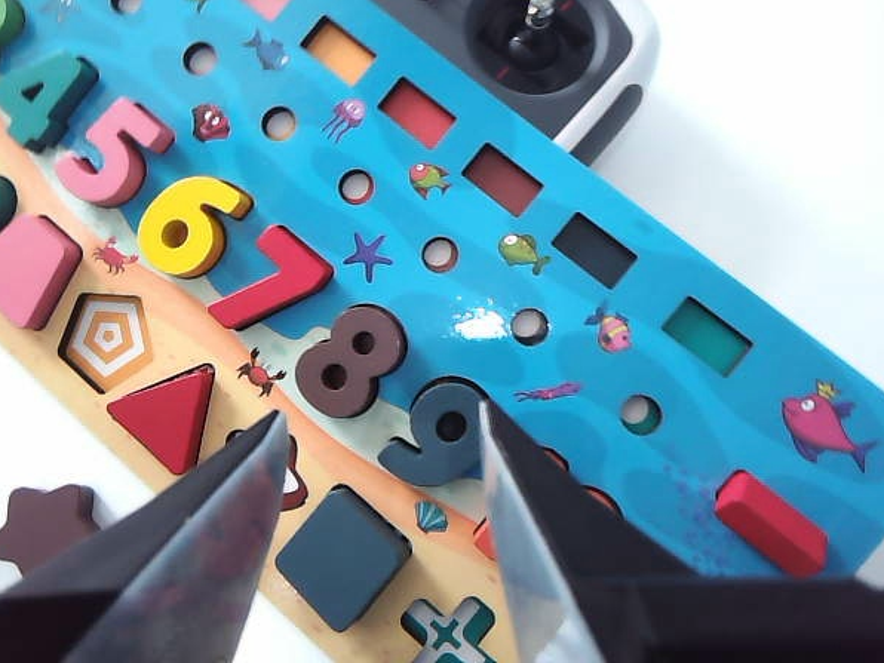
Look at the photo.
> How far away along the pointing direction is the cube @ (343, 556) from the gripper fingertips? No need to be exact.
0.05 m.
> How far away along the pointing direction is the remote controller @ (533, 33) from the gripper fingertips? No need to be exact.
0.16 m.
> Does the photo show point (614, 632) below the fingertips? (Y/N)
Y.
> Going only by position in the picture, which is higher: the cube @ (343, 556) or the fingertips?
The fingertips.
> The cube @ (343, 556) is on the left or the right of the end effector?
Left.
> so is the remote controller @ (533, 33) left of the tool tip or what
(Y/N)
N.
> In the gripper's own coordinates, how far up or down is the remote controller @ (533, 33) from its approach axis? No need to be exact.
Up 0.07 m.
